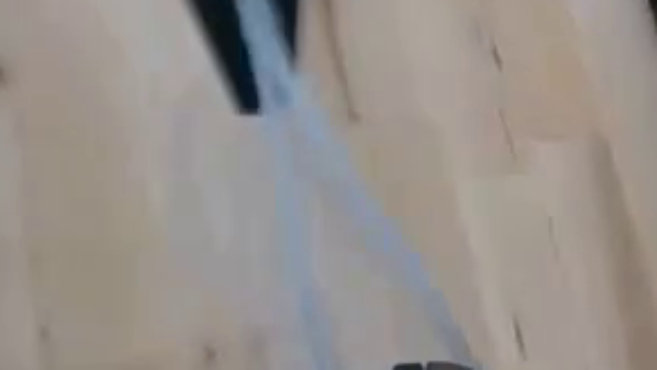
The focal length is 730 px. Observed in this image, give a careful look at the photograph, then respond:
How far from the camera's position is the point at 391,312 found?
290 millimetres

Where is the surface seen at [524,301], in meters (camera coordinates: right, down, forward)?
(0.085, 0.050, 0.309)

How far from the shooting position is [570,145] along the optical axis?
34.6 centimetres

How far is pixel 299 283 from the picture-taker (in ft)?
0.934

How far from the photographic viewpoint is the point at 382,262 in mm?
297

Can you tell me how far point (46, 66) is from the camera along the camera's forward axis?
11.42 inches

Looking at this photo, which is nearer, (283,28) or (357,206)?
(283,28)

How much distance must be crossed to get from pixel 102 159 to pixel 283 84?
0.617 ft

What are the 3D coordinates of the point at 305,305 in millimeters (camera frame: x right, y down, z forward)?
(-9, 47, 282)

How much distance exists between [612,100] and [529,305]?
122mm

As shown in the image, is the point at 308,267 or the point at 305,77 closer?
the point at 308,267

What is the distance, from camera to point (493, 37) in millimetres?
357

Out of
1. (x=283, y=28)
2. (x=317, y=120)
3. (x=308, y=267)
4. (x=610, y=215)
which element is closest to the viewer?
(x=283, y=28)

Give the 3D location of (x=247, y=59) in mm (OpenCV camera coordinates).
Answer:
(-12, -18, 110)

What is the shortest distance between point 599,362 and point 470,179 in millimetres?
98

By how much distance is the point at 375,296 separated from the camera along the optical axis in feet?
0.954

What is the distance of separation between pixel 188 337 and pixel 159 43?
4.78 inches

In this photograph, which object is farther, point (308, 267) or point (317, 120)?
point (317, 120)

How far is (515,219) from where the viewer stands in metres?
0.323

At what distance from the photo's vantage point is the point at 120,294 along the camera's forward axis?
26.5 centimetres

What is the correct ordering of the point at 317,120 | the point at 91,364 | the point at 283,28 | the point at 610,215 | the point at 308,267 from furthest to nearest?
the point at 610,215 → the point at 317,120 → the point at 308,267 → the point at 91,364 → the point at 283,28

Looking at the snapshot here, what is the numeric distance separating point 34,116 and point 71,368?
0.317 feet
